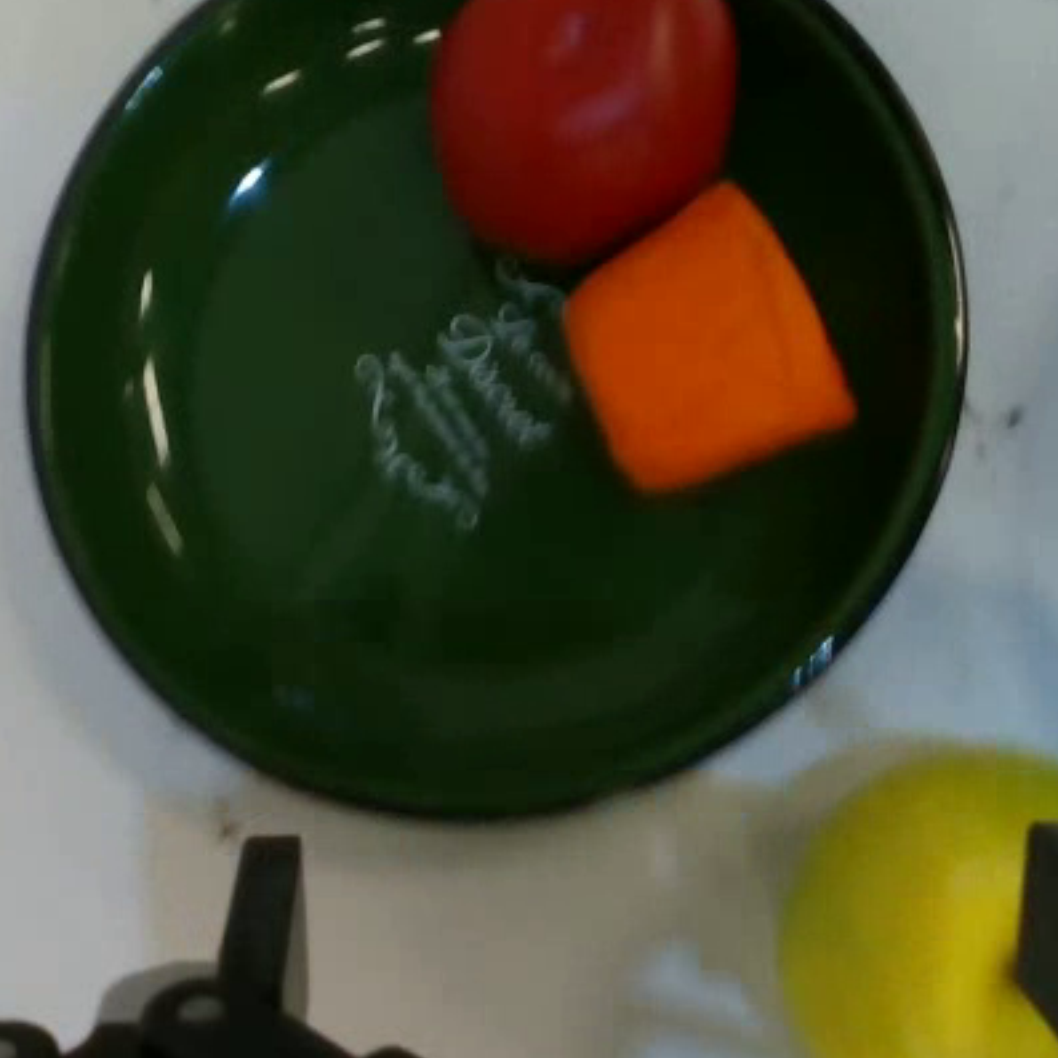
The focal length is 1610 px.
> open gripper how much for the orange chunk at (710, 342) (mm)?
Approximately 51 mm.
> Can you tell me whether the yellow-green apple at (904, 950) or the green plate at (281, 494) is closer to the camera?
The yellow-green apple, it seems.
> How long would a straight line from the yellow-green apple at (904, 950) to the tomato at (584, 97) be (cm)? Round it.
Close to 19 cm.
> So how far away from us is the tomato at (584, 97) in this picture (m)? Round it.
0.35 m from the camera.
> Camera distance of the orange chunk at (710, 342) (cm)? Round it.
It's 35 cm away.
